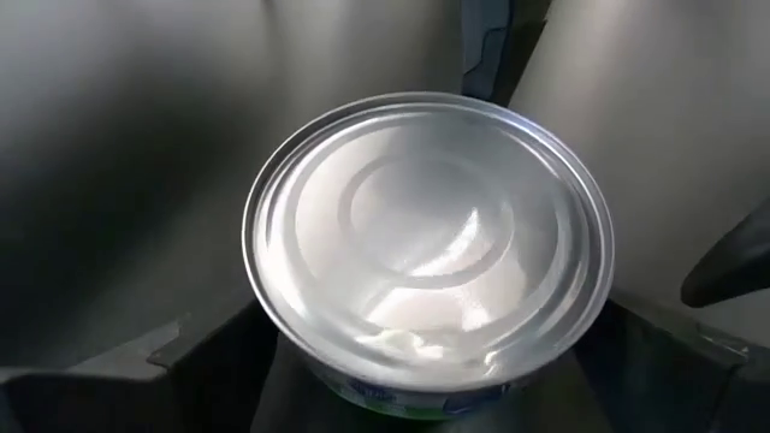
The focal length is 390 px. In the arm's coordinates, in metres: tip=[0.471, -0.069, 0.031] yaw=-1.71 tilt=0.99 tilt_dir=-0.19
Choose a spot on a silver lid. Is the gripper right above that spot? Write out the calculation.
Silver lid: pixel (428, 230)
Spot straight below the gripper: (424, 288)
Offset right in the image ≈ -0.002 m
Offset up in the image ≈ 0.002 m
Image right, in the arm's axes = (cos(yaw), sin(yaw)) = (cos(-1.71), sin(-1.71)) = (-0.139, -0.990)
Image up, in the arm's axes = (-sin(yaw), cos(yaw)) = (0.990, -0.139)
Move = offset right × image right + offset up × image up = -0.002 × (-0.139, -0.990) + 0.002 × (0.990, -0.139) = (0.002, 0.002) m
New position = tip + move = (0.471, -0.069) + (0.002, 0.002) = (0.473, -0.067) m
Distance to move = √(0.002² + 0.002²) = 0.003 m
Lined up (within 0.02 m)? 0.003 < 0.02, so yes
